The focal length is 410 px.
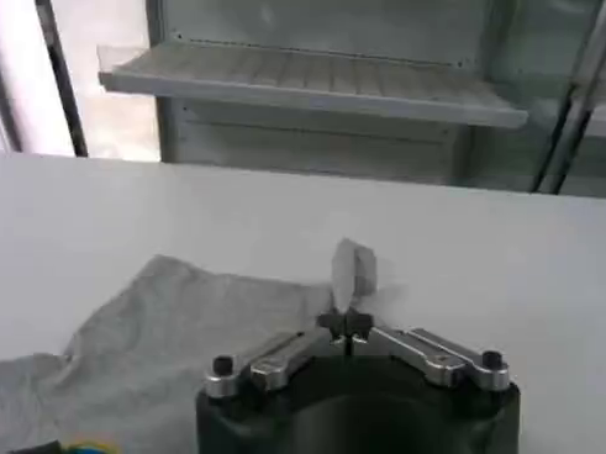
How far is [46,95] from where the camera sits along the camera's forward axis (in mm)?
1556

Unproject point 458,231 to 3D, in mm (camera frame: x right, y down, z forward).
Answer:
(123, 3, 313)

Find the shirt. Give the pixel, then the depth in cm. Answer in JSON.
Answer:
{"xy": [170, 339], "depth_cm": 21.1}

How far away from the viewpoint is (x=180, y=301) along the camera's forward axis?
0.235 m

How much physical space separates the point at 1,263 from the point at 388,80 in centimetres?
88.8

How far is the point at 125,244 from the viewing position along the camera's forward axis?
277 millimetres

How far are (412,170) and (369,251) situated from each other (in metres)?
1.095

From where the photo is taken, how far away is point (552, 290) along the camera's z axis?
0.258 m

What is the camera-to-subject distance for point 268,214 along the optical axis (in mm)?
319

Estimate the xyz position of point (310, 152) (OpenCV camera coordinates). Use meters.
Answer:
(0.025, -0.234, 1.292)

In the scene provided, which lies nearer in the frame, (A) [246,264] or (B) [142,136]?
(A) [246,264]

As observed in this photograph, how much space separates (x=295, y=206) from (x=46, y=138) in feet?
5.492

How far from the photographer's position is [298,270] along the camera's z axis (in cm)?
26.3

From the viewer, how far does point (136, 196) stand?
33.0cm

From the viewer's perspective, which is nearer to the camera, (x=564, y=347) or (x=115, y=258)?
(x=564, y=347)

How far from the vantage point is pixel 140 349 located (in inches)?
8.09

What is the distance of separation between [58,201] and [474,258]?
1.016 feet

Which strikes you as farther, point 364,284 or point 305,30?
point 305,30
